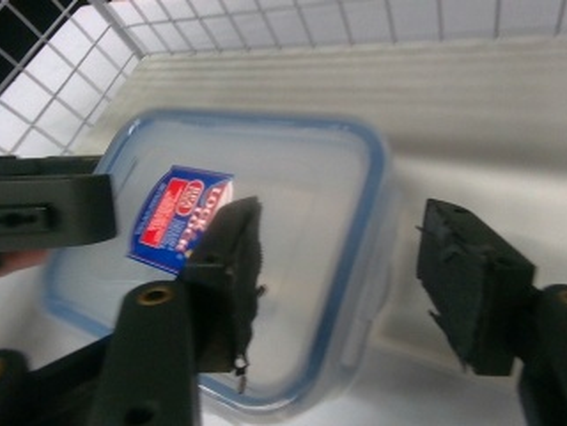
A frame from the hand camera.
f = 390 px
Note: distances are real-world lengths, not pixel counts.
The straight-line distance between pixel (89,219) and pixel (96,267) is 4 cm.
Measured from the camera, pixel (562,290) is 7 cm away.
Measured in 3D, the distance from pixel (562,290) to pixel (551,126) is 11 cm.
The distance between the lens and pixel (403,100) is 19 cm.
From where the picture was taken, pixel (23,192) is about 12 cm away.
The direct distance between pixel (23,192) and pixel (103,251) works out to 4 cm.
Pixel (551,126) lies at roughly 15 cm from the camera.
